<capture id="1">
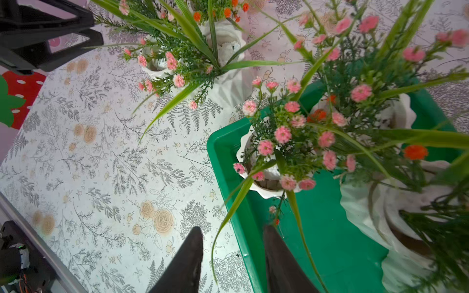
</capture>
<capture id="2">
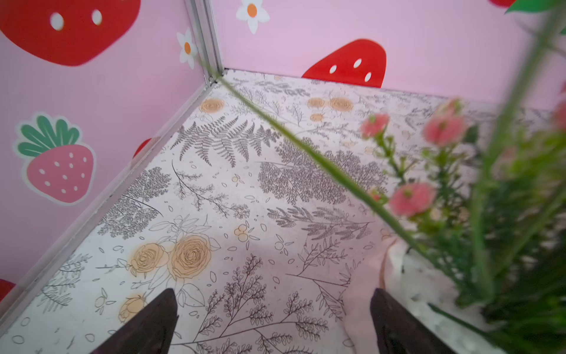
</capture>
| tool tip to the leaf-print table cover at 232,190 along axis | 0.14 m. |
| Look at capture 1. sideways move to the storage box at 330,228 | 0.13 m right. |
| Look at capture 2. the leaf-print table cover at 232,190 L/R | Left. |
